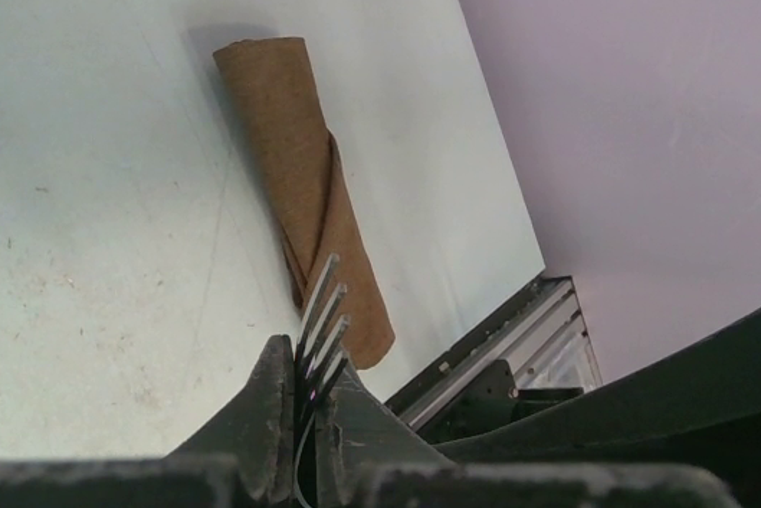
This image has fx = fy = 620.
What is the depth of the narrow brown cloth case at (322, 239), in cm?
46.1
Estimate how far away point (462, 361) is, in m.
0.618
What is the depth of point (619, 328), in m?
0.784
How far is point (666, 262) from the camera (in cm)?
71.8
